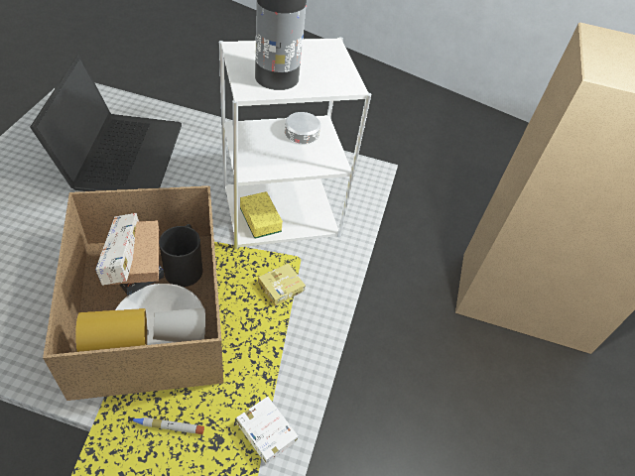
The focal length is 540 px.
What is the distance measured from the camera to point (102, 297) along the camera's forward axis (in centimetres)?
119.2

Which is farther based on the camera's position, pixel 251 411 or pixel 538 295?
pixel 538 295

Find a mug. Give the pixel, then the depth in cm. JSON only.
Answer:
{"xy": [185, 265], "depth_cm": 117.8}

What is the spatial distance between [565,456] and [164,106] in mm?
1771

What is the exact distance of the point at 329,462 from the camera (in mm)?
1775

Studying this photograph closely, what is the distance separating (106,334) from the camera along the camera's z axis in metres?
0.952

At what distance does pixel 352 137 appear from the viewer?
2.903 m

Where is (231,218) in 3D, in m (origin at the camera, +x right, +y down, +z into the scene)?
(-0.219, -0.049, 1.378)

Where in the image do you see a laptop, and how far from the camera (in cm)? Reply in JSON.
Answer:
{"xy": [101, 138], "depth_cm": 152.2}

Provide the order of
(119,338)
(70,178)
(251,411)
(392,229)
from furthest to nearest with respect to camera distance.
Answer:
(392,229) → (70,178) → (251,411) → (119,338)

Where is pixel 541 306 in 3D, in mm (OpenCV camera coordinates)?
(839, 258, 2049)

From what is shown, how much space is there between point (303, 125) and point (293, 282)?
0.366 meters

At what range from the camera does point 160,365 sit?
0.998 m

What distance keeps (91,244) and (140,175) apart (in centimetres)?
25.1

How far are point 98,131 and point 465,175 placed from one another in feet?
6.167

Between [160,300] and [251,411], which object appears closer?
[251,411]

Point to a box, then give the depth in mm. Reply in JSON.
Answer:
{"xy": [281, 284], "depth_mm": 1243}

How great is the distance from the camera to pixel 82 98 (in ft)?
4.777

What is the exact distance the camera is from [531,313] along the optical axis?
209.3 cm

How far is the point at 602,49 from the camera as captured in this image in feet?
4.981
